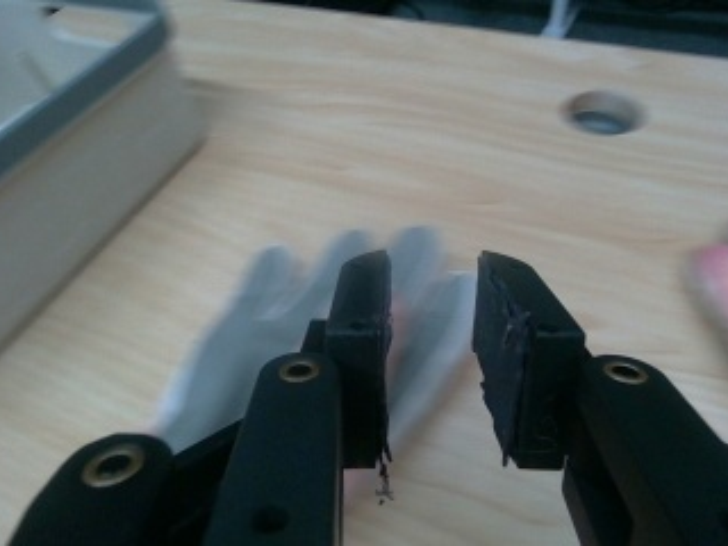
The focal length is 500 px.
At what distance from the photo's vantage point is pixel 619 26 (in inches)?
57.44

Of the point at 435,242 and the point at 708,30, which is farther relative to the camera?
the point at 708,30

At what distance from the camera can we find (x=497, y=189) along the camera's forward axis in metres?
0.289

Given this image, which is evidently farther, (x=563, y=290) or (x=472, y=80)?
(x=472, y=80)

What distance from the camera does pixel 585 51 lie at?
1.196 feet

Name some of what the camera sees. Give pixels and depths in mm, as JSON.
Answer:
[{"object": "grey-palmed glove", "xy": [262, 335], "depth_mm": 233}]

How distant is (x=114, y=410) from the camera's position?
0.235 meters

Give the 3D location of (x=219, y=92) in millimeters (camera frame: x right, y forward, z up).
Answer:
(-113, 393, 142)

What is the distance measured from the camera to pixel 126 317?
0.877 feet

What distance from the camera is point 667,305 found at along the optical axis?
22.8 centimetres

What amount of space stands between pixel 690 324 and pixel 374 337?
0.684ft

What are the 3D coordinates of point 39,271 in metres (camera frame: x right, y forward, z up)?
(-0.172, 0.268, 0.001)

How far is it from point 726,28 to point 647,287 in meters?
1.631

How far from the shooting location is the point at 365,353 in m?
0.075

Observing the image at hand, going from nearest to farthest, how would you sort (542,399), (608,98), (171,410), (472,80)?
(542,399)
(171,410)
(608,98)
(472,80)

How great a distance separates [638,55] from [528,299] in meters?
0.362

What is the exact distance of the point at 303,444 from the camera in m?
0.058

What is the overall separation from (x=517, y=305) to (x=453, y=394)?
0.479ft
